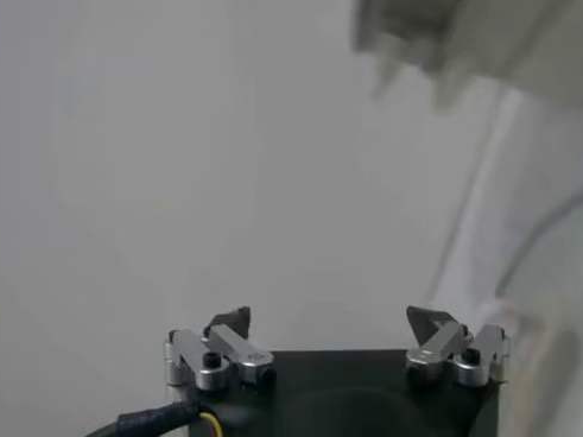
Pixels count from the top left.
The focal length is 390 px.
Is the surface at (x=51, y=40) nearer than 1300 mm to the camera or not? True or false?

true

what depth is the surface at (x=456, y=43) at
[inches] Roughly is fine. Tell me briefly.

The z-distance from the camera to the surface at (x=456, y=43) is 11 in.

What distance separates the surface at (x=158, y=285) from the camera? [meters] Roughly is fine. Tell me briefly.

The surface at (x=158, y=285) appears at a camera distance of 0.77 m.

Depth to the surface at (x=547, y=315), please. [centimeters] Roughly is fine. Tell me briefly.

The surface at (x=547, y=315) is at a depth of 31 cm.

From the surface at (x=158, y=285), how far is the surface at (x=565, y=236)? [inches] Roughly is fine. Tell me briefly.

As the crow flies, the surface at (x=158, y=285) to the surface at (x=565, y=236) is 27 in.

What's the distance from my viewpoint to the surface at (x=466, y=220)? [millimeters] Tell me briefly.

Looking through the camera, the surface at (x=466, y=220) is about 608 mm away.

